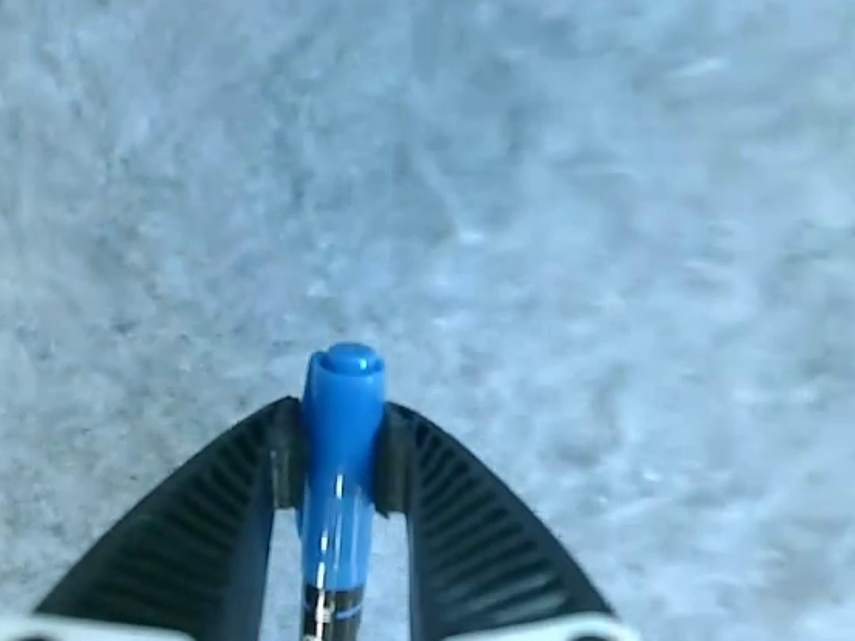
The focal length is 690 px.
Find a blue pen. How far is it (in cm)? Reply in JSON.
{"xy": [345, 382], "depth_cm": 11.6}
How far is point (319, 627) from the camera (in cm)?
12.6
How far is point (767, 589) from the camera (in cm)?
16.5
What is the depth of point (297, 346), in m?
0.146
